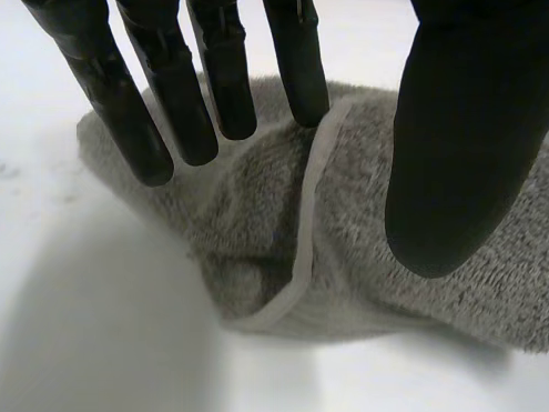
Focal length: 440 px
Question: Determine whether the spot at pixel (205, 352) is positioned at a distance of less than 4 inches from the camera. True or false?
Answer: False

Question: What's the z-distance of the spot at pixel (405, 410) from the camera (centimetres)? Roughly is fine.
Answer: 17 centimetres

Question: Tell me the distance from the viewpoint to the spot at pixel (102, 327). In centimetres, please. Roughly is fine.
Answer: 18 centimetres

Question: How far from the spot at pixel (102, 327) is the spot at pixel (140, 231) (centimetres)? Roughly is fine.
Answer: 5 centimetres

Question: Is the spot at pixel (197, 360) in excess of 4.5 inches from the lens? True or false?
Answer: True

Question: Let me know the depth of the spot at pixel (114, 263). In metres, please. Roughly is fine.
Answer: 0.21 metres

